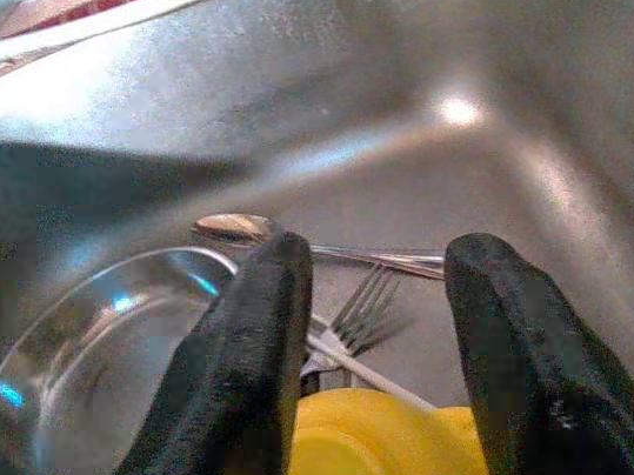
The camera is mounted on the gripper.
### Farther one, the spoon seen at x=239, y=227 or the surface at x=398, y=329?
The spoon seen at x=239, y=227.

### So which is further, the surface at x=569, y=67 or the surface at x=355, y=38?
The surface at x=355, y=38.

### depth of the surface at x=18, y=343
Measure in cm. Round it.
32 cm.

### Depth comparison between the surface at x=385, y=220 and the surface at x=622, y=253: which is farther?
The surface at x=385, y=220.

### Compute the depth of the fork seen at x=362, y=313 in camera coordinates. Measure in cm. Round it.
27 cm.

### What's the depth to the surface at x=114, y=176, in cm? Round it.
31 cm.

